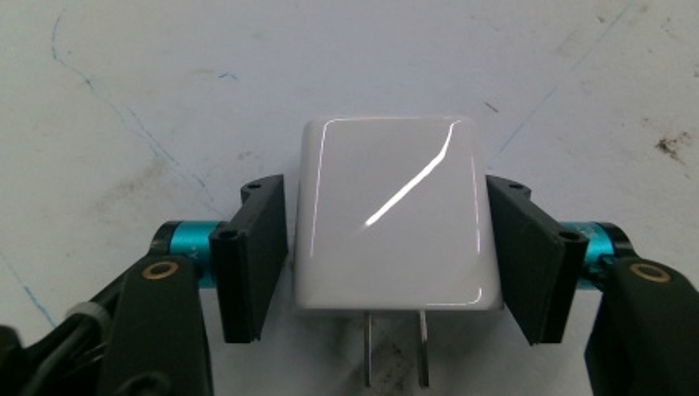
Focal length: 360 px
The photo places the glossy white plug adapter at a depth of 3 inches.
